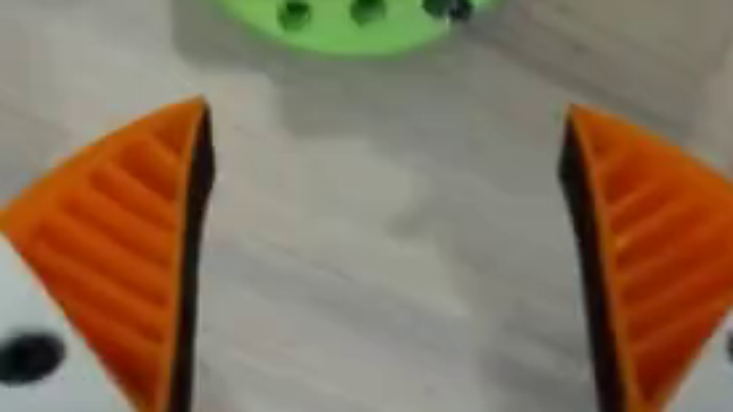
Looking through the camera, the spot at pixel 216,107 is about 28.8 centimeters away.
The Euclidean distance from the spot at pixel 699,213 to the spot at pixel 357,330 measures 22.3 centimeters.
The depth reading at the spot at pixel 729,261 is 12.0 centimeters.
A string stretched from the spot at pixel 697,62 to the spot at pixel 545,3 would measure 5.0 centimeters.
